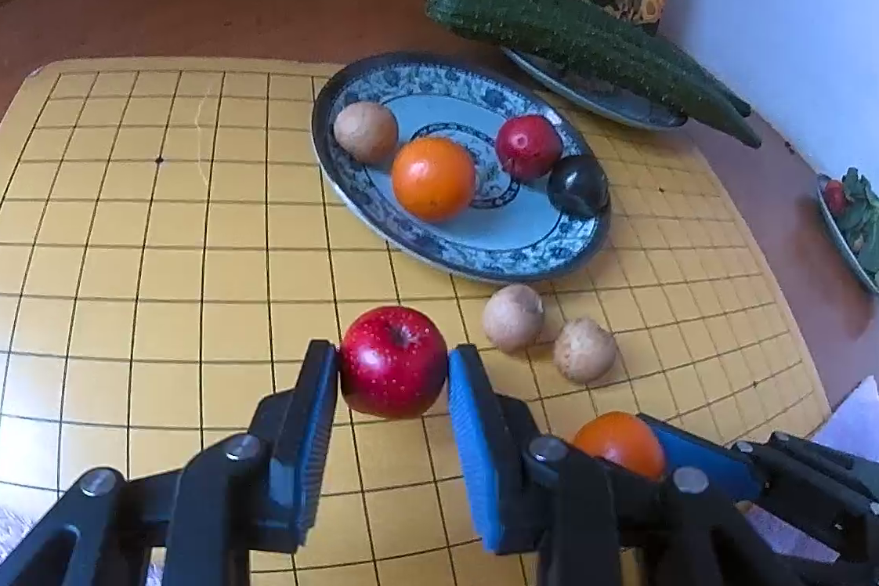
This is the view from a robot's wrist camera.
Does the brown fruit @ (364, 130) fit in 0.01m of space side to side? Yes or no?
no

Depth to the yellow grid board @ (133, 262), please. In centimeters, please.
15.7cm

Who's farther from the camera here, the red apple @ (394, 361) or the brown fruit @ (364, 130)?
the brown fruit

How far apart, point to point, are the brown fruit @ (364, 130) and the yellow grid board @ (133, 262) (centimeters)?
10.4cm

